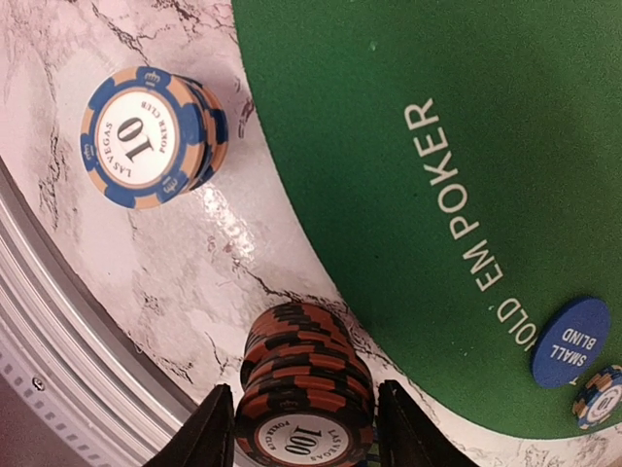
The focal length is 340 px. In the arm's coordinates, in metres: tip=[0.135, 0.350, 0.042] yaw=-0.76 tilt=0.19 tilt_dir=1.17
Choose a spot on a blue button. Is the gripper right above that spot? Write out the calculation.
Blue button: at (570, 342)
Where the gripper would land: (306, 400)
Error right in the image ≈ 0.118 m
Error up in the image ≈ -0.005 m (measured parallel to the ground, though from here the point appears above the landing spot)
Image right, in the arm's axes = (cos(yaw), sin(yaw)) = (cos(-0.76), sin(-0.76)) = (0.725, -0.689)
Image up, in the arm's axes = (-sin(yaw), cos(yaw)) = (0.689, 0.725)
Move = error right · image right + error up · image up = 0.118 · (0.725, -0.689) + (-0.005) · (0.689, 0.725) = (0.082, -0.085) m
Target = tip + move = (0.135, 0.350) + (0.082, -0.085) = (0.217, 0.265) m
Distance to move = √(0.082² + (-0.085)²) = 0.118 m
Lined up (within 0.02 m)? 0.118 ≥ 0.02, so no
